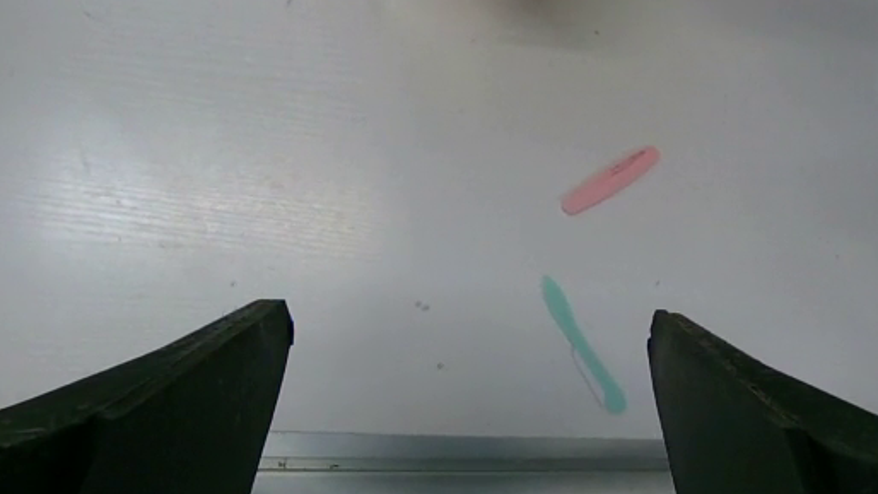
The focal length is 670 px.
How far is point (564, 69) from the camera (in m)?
0.461
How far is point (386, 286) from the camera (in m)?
0.431
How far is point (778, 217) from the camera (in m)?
0.490
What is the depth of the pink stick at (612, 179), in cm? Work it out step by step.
Physical span ~ 8.1 cm
Endpoints: (562, 209), (658, 153)
Span in the image = sqrt((658 - 562)**2 + (209 - 153)**2) = 111 px
Depth = focal length * physical span / span in the image = 670 * 8.1 / 111 = 48.9 cm
